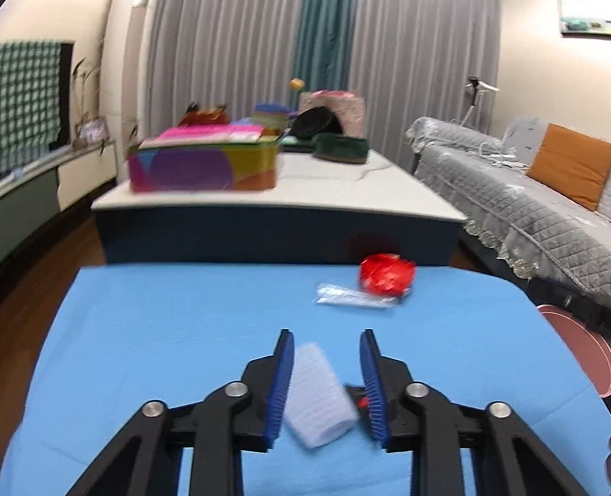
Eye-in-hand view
Who is nearer to the camera, the point at (x=384, y=45) or the blue counter at (x=169, y=325)? Answer in JSON.
Answer: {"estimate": "blue counter at (x=169, y=325)"}
Between the point at (x=551, y=158) and the point at (x=457, y=69), which is nearer the lens? Answer in JSON.
Answer: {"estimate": "point at (x=551, y=158)"}
Please determine how far apart the blue counter at (x=169, y=325) and the point at (x=315, y=55) are. (in m) Answer in JSON.
Answer: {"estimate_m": 2.12}
Estimate how far from the lens the point at (x=329, y=303) is. (in m) Answer in JSON.
Answer: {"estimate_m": 0.34}
What is the depth value of the point at (x=315, y=55), in m? Answer in JSON.
Answer: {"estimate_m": 1.73}
1.5 metres — is the point at (x=393, y=143) closer than that to the camera? Answer in JSON.
Answer: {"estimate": false}
Quick sanity check: the point at (x=296, y=300) more than 0.8 metres out from the camera? Answer in JSON.
Answer: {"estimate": false}
